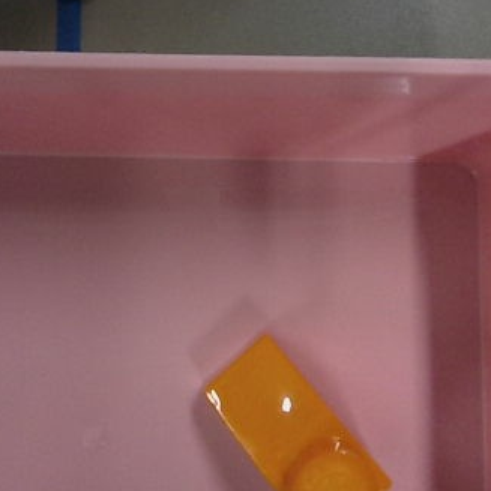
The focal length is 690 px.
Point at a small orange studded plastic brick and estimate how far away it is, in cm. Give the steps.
Pixel: (305, 452)
Edges: (263, 474), (334, 414)
Apparent size = √((334 − 263)² + (474 − 414)²) = 93 px
Physical size ≈ 3.1 cm
Distance from the camera = focal length × physical size ÷ apparent size = 690 × 3.1 ÷ 93 = 23.0 cm
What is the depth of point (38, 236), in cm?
27.8
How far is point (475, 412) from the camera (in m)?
0.269
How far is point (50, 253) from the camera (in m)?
0.277
